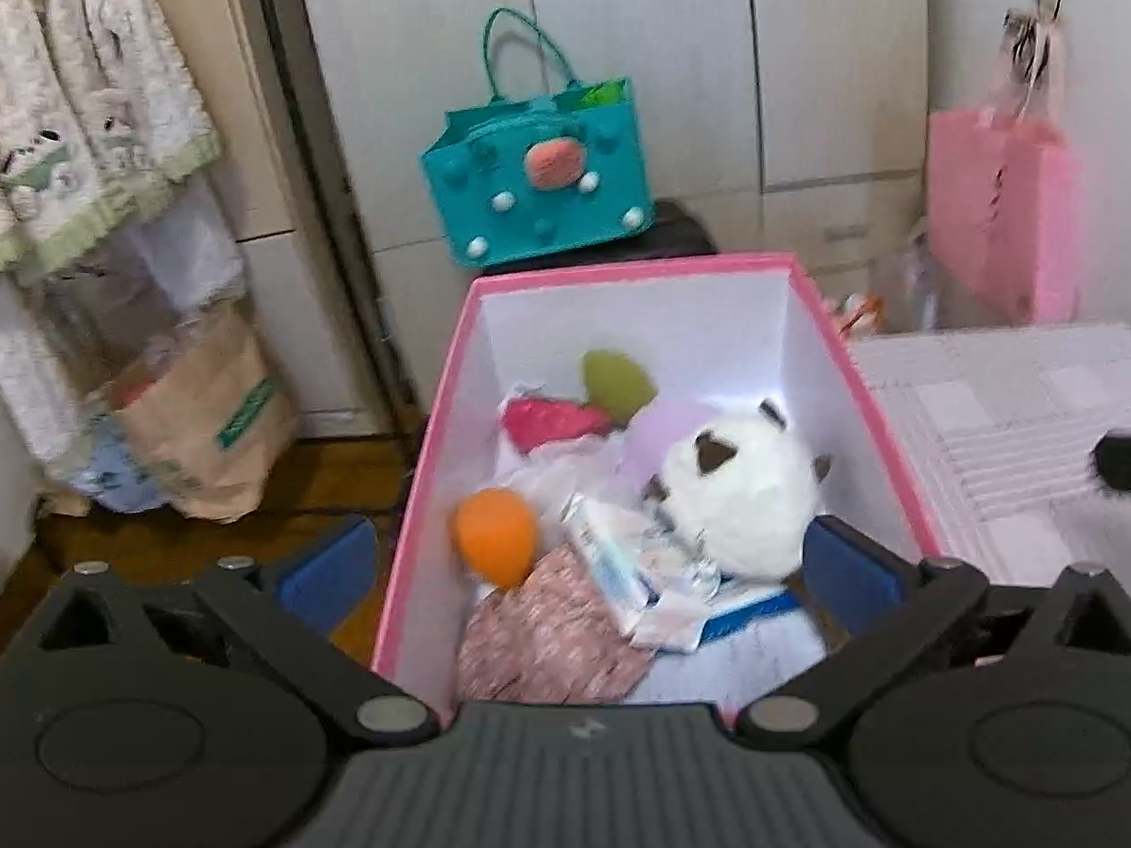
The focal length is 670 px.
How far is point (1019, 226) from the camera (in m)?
0.76
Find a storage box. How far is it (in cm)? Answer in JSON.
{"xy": [433, 440], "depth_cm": 30.1}
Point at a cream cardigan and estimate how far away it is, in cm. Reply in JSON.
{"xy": [40, 111], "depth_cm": 65.1}
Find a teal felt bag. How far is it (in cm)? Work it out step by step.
Pixel: (540, 182)
Endpoints: (428, 151), (635, 108)
Span in pixels = √((635 - 428)² + (151 - 108)²) = 211 px
Real span ≈ 28.5 cm
Depth = focal length · real span / span in pixels = 670 · 28.5 / 211 = 90.5 cm
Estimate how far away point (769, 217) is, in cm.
117.5
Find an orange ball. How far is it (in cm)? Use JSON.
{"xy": [497, 536], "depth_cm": 31.0}
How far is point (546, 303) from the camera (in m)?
0.42
